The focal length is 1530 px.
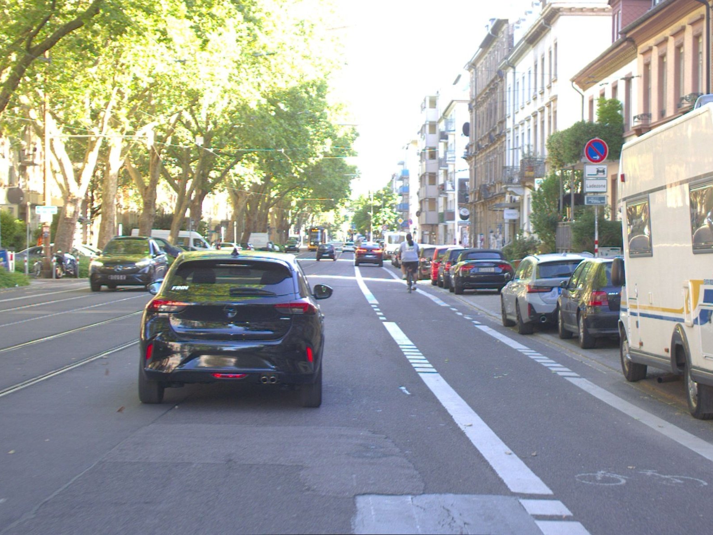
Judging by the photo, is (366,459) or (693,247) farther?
(693,247)

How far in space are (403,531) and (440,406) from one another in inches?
262

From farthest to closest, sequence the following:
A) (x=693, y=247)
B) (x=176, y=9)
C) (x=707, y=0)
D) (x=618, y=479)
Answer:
1. (x=176, y=9)
2. (x=707, y=0)
3. (x=693, y=247)
4. (x=618, y=479)

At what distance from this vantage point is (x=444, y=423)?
43.8 ft

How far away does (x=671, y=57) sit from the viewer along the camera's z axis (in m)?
47.4

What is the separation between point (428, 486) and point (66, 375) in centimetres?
810

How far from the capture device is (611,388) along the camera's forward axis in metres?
17.3

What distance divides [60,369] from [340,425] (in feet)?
18.8

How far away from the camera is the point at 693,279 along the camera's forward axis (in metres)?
14.1

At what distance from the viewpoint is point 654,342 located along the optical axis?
53.6 feet

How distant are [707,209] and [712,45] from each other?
30412 millimetres

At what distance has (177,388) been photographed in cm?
1356

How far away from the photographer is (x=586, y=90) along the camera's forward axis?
226ft

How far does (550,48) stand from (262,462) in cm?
7042

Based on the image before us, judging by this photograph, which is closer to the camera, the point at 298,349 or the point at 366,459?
the point at 366,459

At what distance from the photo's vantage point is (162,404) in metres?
13.6

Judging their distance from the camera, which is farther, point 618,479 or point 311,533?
point 618,479

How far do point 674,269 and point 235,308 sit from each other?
178 inches

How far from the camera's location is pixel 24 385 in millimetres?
15656

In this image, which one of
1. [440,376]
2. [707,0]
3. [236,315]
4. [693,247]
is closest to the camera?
[236,315]

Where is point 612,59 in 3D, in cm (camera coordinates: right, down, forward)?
(940, -756, 5595)

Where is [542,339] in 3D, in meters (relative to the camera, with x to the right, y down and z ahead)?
(3.25, 1.25, 26.71)

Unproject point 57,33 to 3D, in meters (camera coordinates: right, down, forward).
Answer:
(-10.02, -7.79, 51.11)
